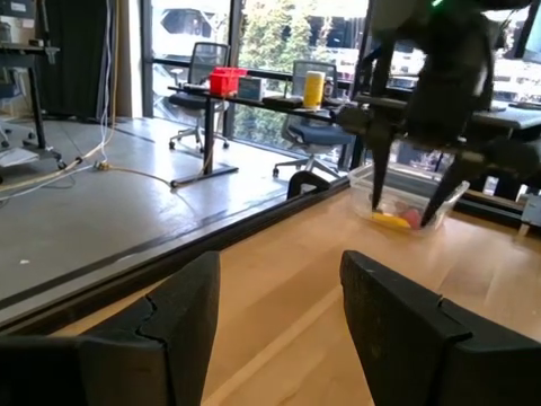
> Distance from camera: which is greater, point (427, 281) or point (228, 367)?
Depth comparison of point (427, 281) and point (228, 367): the farther is point (427, 281).
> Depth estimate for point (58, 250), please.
Point (58, 250) lies at roughly 1.91 meters from the camera.
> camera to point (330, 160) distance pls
In this image, the depth of point (330, 160) is roughly 3.44 meters.
